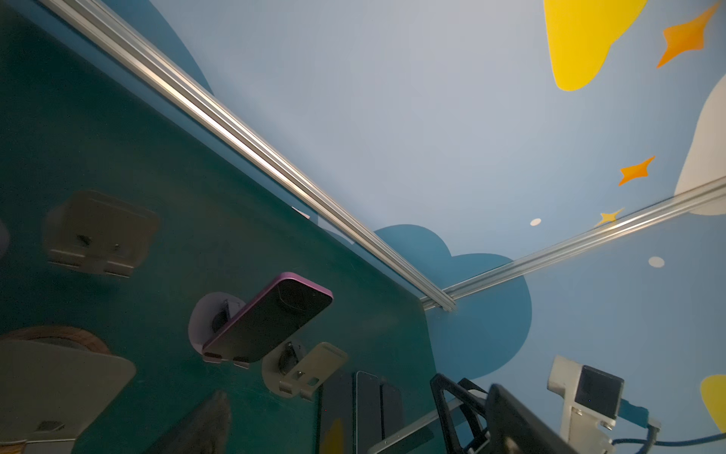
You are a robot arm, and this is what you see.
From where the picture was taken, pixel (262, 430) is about 32.4 cm away.
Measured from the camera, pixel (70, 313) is 23.4 cm away.
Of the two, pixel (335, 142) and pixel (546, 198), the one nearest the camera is pixel (335, 142).
